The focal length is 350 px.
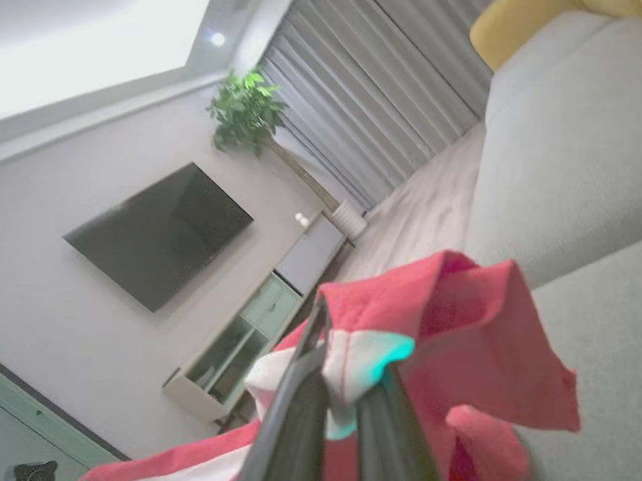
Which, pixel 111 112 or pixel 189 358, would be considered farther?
pixel 111 112

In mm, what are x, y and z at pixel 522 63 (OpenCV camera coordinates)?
(1023, -901, 1789)

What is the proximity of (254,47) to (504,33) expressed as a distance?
2.55 meters

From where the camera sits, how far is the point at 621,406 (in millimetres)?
238

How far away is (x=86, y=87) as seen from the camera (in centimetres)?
281.9

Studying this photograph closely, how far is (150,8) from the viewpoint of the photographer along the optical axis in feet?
9.22

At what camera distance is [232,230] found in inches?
120.43

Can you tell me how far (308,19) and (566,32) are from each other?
267.0cm

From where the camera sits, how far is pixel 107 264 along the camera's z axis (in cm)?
239.6

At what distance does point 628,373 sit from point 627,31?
113.6cm

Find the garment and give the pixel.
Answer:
(474, 324)

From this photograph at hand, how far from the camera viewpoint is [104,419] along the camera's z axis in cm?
201.2

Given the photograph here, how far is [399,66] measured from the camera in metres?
3.48

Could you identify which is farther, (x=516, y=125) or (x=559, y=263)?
(x=516, y=125)

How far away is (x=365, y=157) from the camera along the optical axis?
4.11 meters

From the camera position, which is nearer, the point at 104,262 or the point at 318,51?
the point at 104,262

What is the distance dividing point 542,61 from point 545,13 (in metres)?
1.00

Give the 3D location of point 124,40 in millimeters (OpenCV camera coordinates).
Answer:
(-1479, -1505, 2809)
